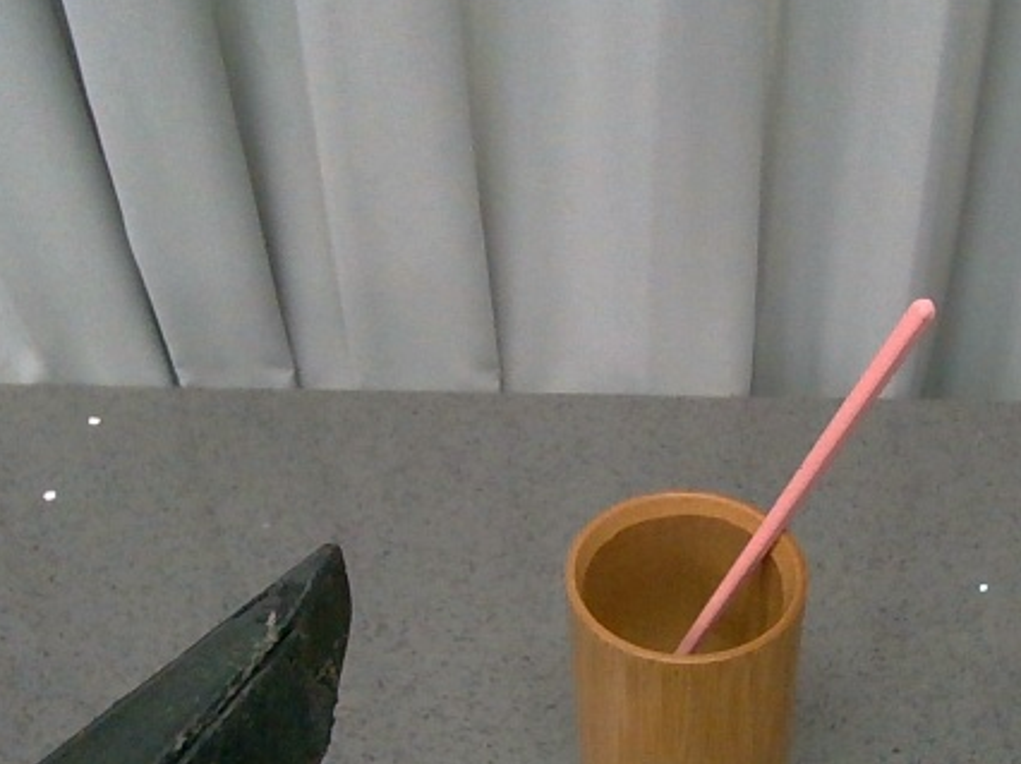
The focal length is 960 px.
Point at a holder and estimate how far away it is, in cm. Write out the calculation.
Position in the image: (686, 753)
Edges: (576, 695), (792, 695)
Size in pixels = 792 - 576 = 216 px
Real size ≈ 7.2 cm
Depth = focal length × real size / size in pixels = 960 × 7.2 / 216 = 32.0 cm
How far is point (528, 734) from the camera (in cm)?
41.1
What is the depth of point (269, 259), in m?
0.622
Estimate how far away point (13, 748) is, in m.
0.406
